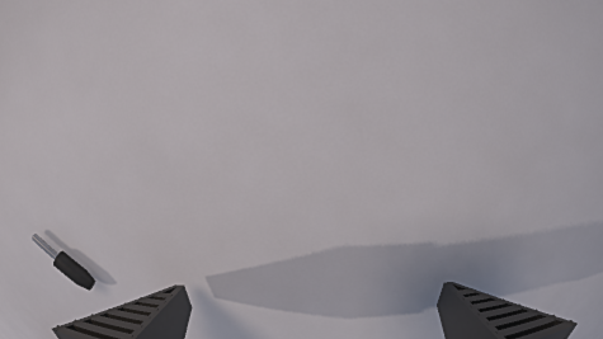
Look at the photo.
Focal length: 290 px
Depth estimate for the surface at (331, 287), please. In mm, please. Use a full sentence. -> The z-distance from the camera to the surface at (331, 287) is 104 millimeters.
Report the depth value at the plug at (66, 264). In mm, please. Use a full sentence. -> The scene depth at the plug at (66, 264) is 100 millimeters.
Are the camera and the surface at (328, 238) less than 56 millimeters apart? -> Nope
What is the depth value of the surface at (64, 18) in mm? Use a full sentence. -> From where the picture was taken, the surface at (64, 18) is about 66 millimeters away.
